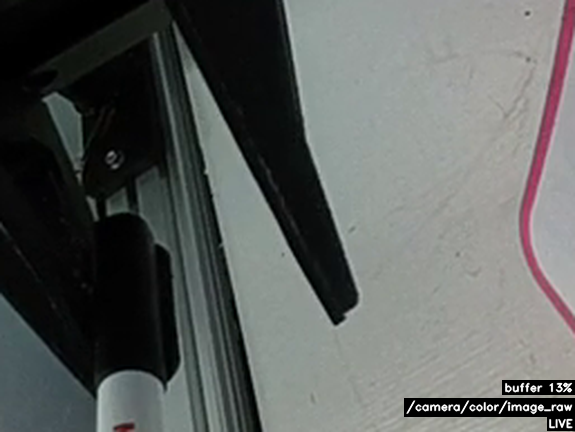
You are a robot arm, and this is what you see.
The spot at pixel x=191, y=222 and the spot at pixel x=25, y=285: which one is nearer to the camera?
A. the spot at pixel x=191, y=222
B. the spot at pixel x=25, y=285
B
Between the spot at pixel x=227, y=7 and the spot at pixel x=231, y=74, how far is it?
0.4 inches.
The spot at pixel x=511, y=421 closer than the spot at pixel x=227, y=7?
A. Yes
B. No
B
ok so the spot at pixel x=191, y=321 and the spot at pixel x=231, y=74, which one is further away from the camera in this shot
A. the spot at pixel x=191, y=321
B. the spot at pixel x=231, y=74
A
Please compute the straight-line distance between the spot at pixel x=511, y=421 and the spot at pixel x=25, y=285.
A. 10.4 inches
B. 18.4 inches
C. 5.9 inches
A
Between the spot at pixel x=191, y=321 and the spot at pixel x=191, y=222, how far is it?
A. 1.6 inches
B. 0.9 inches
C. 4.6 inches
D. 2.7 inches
D
